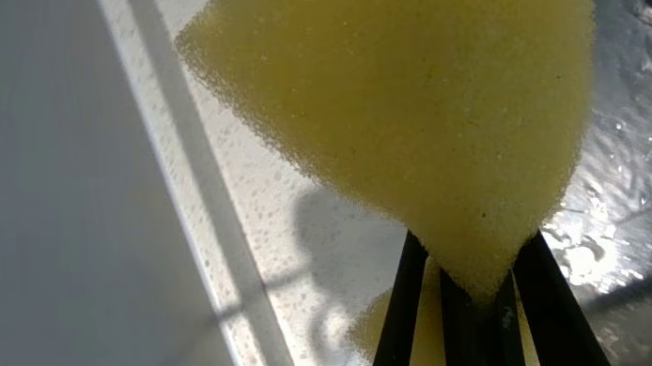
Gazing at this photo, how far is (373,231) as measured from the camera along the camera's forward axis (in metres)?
0.398

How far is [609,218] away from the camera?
0.558m

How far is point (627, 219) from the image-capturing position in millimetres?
550

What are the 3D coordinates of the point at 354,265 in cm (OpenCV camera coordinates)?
(2.0, 5.4, 40.1)

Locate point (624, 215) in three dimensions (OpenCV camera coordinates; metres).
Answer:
(0.287, 0.030, 0.552)

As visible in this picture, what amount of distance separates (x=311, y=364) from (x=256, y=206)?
11.1 cm

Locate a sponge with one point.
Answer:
[419,75]

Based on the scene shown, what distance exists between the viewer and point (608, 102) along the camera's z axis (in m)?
0.567

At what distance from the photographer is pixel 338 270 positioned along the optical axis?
1.323ft

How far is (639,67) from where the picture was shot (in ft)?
1.839

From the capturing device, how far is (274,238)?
416mm

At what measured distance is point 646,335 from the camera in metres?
0.517
